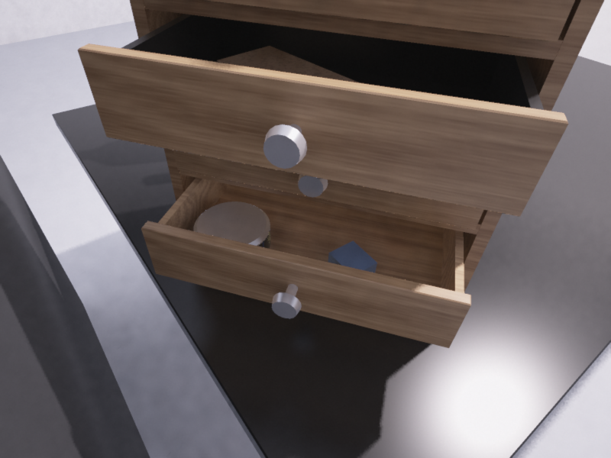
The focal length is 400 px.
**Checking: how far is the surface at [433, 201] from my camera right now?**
37.4 centimeters

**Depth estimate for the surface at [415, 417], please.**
43.3 centimeters

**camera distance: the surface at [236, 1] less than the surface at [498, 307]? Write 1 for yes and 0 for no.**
1

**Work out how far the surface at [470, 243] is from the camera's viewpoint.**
41.6 centimeters

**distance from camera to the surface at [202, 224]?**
44.6 centimeters

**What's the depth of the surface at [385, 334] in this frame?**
50.8 centimeters

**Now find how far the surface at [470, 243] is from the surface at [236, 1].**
31.2 centimeters

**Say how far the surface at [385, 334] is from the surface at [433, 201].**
20.8 centimeters

